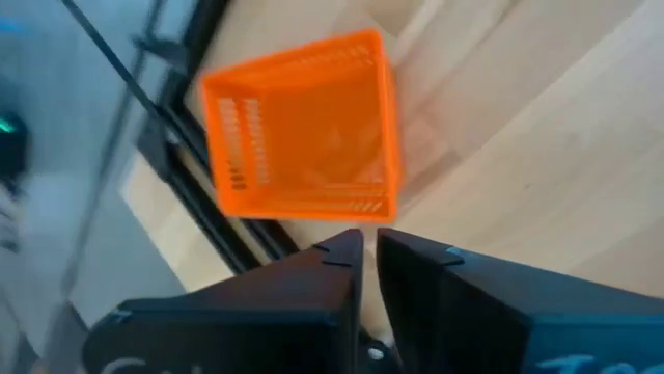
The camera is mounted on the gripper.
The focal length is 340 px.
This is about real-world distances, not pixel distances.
The distance of the spot at pixel [192, 193] from the spot at pixel [185, 250] is about 9.2 cm.
From where the picture was taken, the spot at pixel [450, 181] is about 23.6 cm away.
The range from the camera to the spot at pixel [496, 72] is 20.6 cm.
The camera depth at the spot at pixel [388, 41] is 23.5 cm.
The spot at pixel [192, 193] appears at a camera distance of 37.2 cm.
